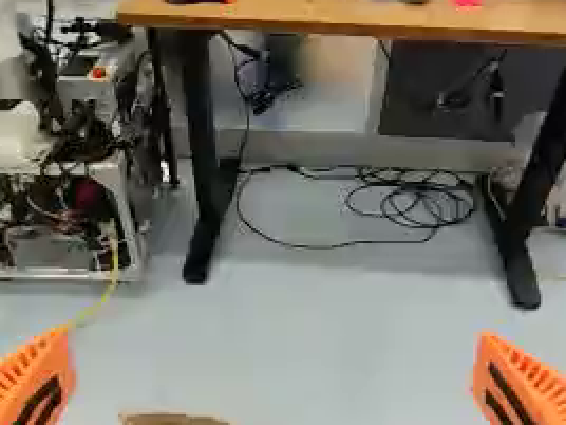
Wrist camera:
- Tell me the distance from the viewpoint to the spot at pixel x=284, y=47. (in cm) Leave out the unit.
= 146.9
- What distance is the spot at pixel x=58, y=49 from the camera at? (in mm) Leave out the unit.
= 1170
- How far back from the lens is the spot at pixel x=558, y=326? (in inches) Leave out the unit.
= 48.7
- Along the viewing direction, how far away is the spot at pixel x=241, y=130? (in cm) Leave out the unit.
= 162.5
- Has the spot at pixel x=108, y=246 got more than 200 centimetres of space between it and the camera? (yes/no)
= No.
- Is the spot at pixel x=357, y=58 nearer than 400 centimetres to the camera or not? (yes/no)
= Yes.
